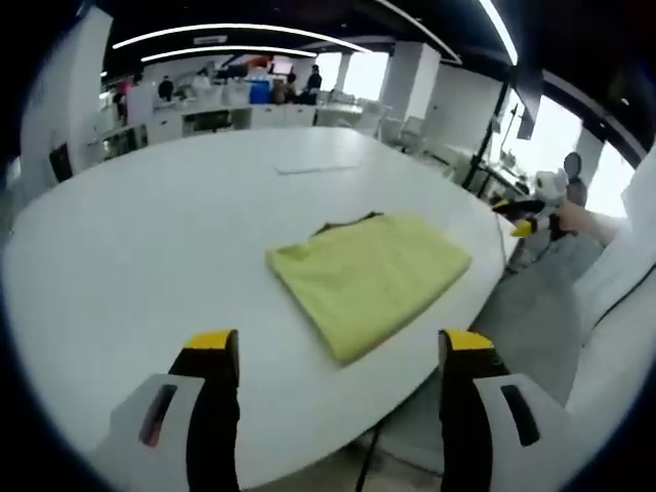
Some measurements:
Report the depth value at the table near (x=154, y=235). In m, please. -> In this image, the depth of the table near (x=154, y=235) is roughly 0.31 metres.
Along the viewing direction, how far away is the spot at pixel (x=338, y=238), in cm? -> Seen from the camera, the spot at pixel (x=338, y=238) lies at a depth of 40 centimetres.
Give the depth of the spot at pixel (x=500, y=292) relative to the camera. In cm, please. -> The distance between the lens and the spot at pixel (x=500, y=292) is 37 centimetres.
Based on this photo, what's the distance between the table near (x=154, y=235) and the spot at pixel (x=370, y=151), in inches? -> The actual distance between the table near (x=154, y=235) and the spot at pixel (x=370, y=151) is close to 36 inches.
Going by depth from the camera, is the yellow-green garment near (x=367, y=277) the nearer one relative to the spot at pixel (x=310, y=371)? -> Nope.
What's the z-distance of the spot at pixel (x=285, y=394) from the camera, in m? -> Relative to the camera, the spot at pixel (x=285, y=394) sits at a depth of 0.19 metres.
